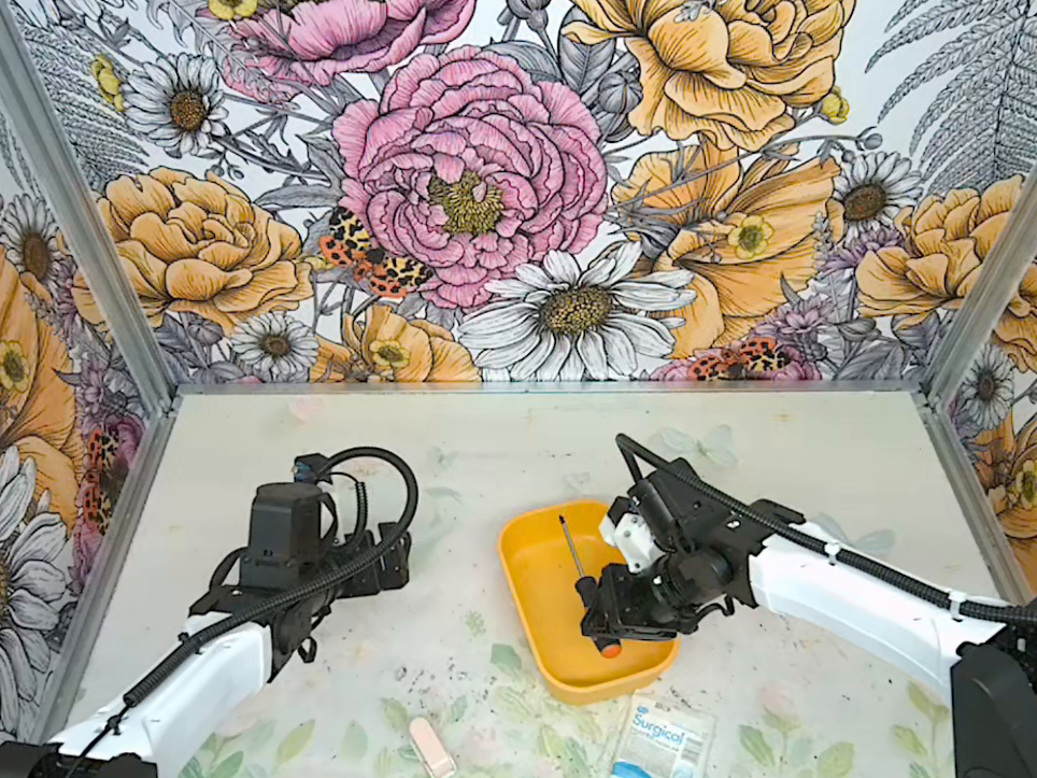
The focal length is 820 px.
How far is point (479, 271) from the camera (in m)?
1.12
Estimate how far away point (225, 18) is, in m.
0.88
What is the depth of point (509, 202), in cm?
103.9
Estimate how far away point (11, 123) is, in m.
0.91
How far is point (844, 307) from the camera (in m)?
1.18
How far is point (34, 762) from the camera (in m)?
0.44
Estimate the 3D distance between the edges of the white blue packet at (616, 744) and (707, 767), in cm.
9.8
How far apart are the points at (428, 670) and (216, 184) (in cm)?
65.2
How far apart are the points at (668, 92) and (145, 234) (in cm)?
68.7
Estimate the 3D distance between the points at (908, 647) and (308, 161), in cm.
84.8
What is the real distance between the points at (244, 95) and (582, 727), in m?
0.81
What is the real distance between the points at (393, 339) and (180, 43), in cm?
46.1
